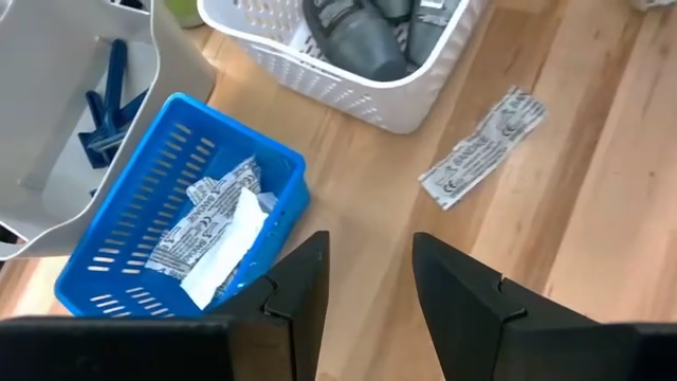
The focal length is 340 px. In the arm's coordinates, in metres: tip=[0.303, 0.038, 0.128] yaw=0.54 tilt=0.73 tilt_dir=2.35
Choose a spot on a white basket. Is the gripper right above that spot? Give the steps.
White basket: at (267, 24)
Going straight down, the gripper lands at: (396, 286)
Offset right in the image ≈ -0.081 m
Offset up in the image ≈ 0.184 m
Image right, in the arm's axes = (cos(yaw), sin(yaw)) = (cos(0.54), sin(0.54)) = (0.858, 0.514)
Image up, in the arm's axes = (-sin(yaw), cos(yaw)) = (-0.514, 0.858)
Move = offset right × image right + offset up × image up = -0.081 × (0.858, 0.514) + 0.184 × (-0.514, 0.858) = (-0.164, 0.116) m
Target = tip + move = (0.303, 0.038) + (-0.164, 0.116) = (0.139, 0.154) m
Distance to move = √((-0.164)² + 0.116²) = 0.201 m
Lined up (within 0.02 m)? 0.201 ≥ 0.02, so no
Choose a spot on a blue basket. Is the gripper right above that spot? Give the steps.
Blue basket: at (196, 143)
Going straight down, the gripper lands at: (396, 286)
Offset right in the image ≈ -0.140 m
Offset up in the image ≈ 0.104 m
Image right, in the arm's axes = (cos(yaw), sin(yaw)) = (cos(0.54), sin(0.54)) = (0.858, 0.514)
Image up, in the arm's axes = (-sin(yaw), cos(yaw)) = (-0.514, 0.858)
Move = offset right × image right + offset up × image up = -0.140 × (0.858, 0.514) + 0.104 × (-0.514, 0.858) = (-0.174, 0.017) m
Target = tip + move = (0.303, 0.038) + (-0.174, 0.017) = (0.129, 0.055) m
Distance to move = √((-0.174)² + 0.017²) = 0.175 m
Lined up (within 0.02 m)? 0.175 ≥ 0.02, so no
